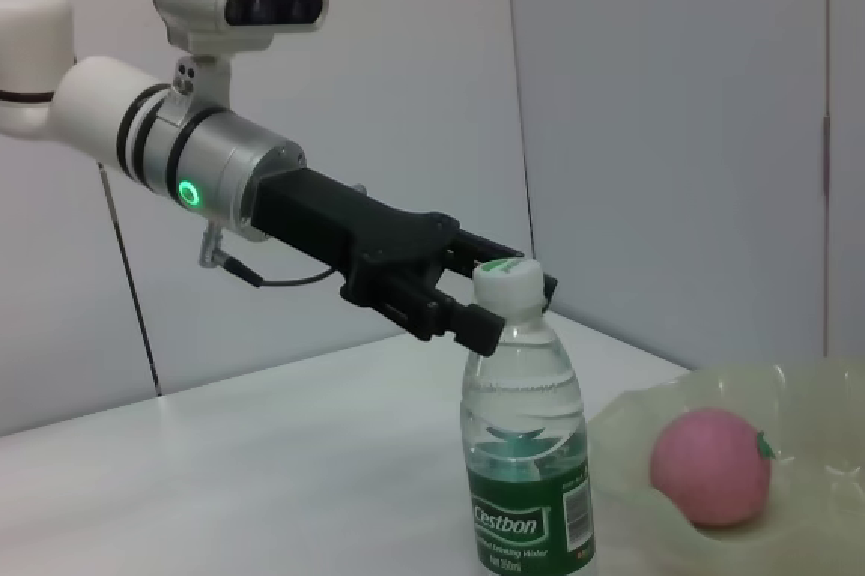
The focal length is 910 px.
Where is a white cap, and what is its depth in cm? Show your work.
Position in the image: (506, 278)
Opposite edges: (474, 293), (543, 286)
Size in pixels = √((543 - 474)² + (293 - 286)²) = 69 px
Physical size ≈ 3.1 cm
Distance from the camera = focal length · physical size / size in pixels = 910 · 3.1 / 69 = 40.9 cm
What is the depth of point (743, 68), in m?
0.60
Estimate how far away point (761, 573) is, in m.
0.41
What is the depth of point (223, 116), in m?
0.47
